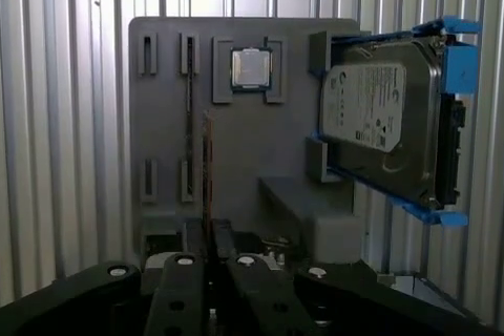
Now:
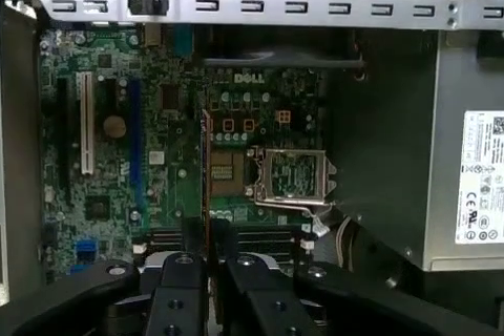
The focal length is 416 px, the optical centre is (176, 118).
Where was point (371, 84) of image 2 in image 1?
out of view
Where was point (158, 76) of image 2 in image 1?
hidden
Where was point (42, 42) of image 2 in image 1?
hidden
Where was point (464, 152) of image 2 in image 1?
out of view
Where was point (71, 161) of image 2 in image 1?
out of view
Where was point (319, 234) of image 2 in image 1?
out of view
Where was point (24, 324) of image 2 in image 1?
on the gripper
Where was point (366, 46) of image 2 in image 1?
out of view
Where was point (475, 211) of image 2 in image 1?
out of view
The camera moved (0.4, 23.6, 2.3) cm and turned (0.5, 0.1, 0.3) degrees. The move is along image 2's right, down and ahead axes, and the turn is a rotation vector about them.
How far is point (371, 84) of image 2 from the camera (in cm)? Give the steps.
Same point in image 1: out of view, so can't triangulate
Depth by eye ≈ 29.9 cm
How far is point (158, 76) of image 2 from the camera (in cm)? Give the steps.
Same point in image 1: hidden, so can't triangulate
Depth by eye ≈ 36.3 cm
